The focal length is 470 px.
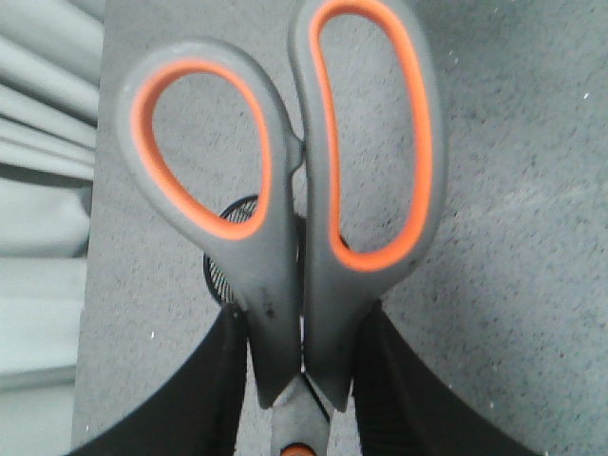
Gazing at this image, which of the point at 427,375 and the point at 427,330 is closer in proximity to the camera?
the point at 427,375

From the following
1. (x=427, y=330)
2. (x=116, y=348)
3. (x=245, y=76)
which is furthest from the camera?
(x=116, y=348)

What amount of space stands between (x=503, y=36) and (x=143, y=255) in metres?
0.428

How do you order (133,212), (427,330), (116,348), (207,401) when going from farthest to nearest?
(133,212) > (116,348) > (427,330) > (207,401)

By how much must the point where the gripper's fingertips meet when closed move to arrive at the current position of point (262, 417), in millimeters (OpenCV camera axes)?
(-36, 149, 295)

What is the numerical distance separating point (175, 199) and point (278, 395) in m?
0.053

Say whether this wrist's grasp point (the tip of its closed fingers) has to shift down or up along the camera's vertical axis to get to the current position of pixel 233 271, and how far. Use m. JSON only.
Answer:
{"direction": "up", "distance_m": 0.019}

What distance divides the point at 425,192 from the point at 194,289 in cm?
41.8

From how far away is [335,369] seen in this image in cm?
11.1

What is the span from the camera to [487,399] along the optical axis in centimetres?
32.7

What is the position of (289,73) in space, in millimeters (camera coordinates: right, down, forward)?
(-17, -146, 506)

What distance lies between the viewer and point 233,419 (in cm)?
9.0

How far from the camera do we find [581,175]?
33.5cm

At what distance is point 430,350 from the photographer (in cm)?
35.5

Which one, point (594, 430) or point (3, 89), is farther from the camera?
point (3, 89)

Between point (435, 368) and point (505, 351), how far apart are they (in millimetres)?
51

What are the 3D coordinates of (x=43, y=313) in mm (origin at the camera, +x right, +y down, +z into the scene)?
(-290, 115, 525)

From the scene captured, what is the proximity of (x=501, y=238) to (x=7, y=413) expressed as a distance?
1.625 ft

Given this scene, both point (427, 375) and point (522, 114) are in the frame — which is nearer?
point (427, 375)

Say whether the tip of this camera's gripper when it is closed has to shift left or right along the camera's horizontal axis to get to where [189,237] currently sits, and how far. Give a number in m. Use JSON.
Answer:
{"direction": "left", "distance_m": 0.026}

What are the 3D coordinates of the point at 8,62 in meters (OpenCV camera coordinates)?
(-0.366, -0.182, 0.584)

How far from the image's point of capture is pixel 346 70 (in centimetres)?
46.9

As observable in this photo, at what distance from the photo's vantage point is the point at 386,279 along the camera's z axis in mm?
107

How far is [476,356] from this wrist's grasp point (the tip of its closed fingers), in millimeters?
264

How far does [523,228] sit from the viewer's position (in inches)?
13.59

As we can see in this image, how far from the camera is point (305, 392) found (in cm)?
11.4

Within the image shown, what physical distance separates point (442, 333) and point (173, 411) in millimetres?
316
